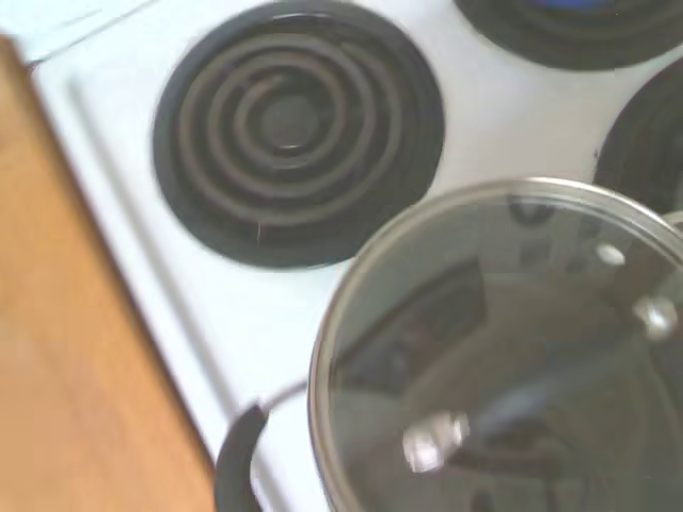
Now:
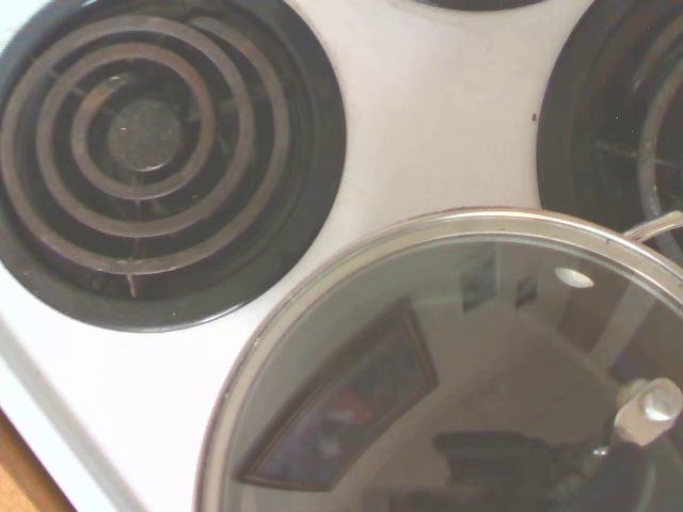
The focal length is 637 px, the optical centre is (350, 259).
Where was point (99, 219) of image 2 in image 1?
[245, 177]
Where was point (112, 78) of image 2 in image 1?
[274, 77]
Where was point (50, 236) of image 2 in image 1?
[206, 184]
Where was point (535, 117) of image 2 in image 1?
[596, 154]
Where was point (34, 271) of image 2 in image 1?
[189, 208]
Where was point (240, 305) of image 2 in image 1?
[339, 260]
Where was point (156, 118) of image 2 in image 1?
[300, 111]
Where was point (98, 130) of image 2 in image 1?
[256, 113]
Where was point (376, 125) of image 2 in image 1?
[468, 142]
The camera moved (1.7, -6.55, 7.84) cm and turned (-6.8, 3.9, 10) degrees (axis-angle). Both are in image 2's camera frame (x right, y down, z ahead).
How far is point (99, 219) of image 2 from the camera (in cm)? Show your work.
Match in image 1: (245, 177)
Lens distortion: small
Corrected for the turn = (245, 177) rotated by (6.8, -3.9, -10) degrees = (177, 121)
Shift in y = 121 - 219 = -98 px
Pixels from centre = 121 - 259 = -138 px
Depth = (focal length * move down - pixels from centre * move ahead) / shift = (637 * (-6.55) - (-138) * 7.84) / (-98) = (-4172.35 - (-1081.92)) / (-98) = -3090.43 / (-98) = 31.5 cm
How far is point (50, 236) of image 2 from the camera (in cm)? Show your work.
Match in image 1: (206, 184)
Lens distortion: small
Corrected for the turn = (206, 184) rotated by (6.8, -3.9, -10) degrees = (138, 135)
Shift in y = 135 - 236 = -101 px
Pixels from centre = 135 - 259 = -124 px
Depth = (focal length * move down - pixels from centre * move ahead) / shift = (637 * (-6.55) - (-124) * 7.84) / (-101) = (-4172.35 - (-972.16)) / (-101) = -3200.19 / (-101) = 31.7 cm
